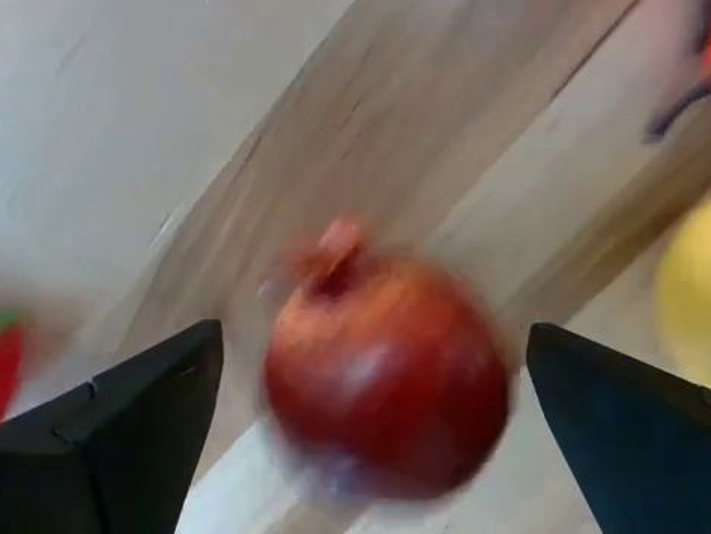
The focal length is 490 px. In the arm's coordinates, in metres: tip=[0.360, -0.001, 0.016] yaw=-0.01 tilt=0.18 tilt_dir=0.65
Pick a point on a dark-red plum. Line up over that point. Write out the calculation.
Dark-red plum: at (384, 373)
Going straight down, the gripper lands at: (375, 351)
Gap right in the image ≈ -0.005 m
Gap up in the image ≈ 0.009 m, ignoring height (the point only appears below the landing spot because of the viewpoint)
Image right, in the arm's axes = (cos(yaw), sin(yaw)) = (cos(-0.01), sin(-0.01)) = (1.000, -0.010)
Image up, in the arm's axes = (-sin(yaw), cos(yaw)) = (0.010, 1.000)
Move = gap right × image right + gap up × image up = -0.005 × (1.000, -0.010) + 0.009 × (0.010, 1.000) = (-0.005, 0.009) m
Goal = tip + move = (0.360, -0.001) + (-0.005, 0.009) = (0.355, 0.008) m
Distance to move = √((-0.005)² + 0.009²) = 0.010 m
Lined up to begin with (within 0.02 m)? 0.010 < 0.02, so yes
